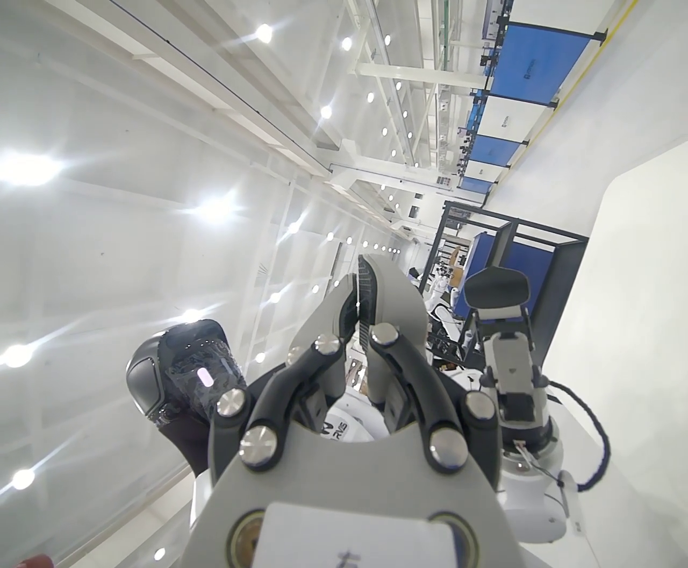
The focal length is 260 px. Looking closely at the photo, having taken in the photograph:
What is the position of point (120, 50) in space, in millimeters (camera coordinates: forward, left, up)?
(2115, 2166, 2068)

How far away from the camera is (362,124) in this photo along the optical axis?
542.6cm

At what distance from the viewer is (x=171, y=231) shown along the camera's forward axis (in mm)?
3088

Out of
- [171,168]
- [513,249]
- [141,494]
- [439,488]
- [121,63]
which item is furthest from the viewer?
[141,494]

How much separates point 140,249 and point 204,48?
2385 millimetres

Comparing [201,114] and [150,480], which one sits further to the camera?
[150,480]

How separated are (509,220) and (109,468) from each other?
5.33 m

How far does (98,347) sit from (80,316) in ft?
1.49

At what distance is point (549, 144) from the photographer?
339.4cm

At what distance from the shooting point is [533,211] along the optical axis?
3.22 m

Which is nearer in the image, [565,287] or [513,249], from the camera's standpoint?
[565,287]

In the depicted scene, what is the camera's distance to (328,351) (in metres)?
0.08

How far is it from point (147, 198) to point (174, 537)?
482.7cm

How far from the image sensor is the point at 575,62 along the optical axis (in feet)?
9.07

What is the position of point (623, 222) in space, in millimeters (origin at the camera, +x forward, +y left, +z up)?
(590, -648, 118)

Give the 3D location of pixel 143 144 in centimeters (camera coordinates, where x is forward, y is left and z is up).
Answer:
(259.6, 223.6, 136.6)

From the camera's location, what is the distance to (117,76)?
2227 millimetres

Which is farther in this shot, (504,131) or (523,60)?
(504,131)

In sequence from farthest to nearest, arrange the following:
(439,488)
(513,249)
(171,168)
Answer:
1. (171,168)
2. (513,249)
3. (439,488)

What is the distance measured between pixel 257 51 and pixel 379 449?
4.32 m

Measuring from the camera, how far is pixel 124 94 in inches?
91.45

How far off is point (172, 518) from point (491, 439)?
565.7 centimetres

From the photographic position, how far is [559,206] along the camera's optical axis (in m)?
2.51
